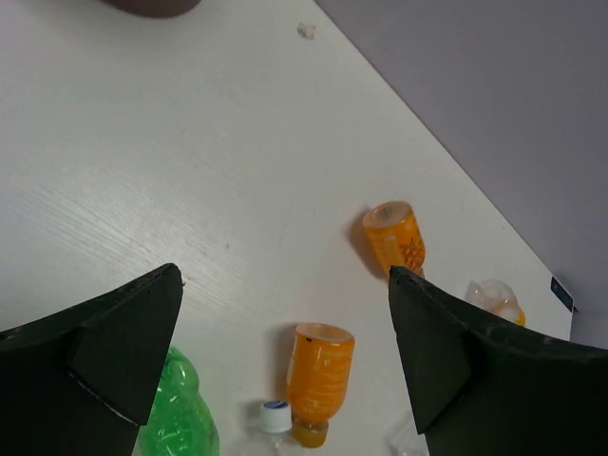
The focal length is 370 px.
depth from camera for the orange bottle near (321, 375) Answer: That's 35.8 centimetres.
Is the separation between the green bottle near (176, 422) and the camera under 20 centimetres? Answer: no
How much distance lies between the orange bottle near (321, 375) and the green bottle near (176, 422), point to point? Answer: Around 13.6 centimetres, point to point.
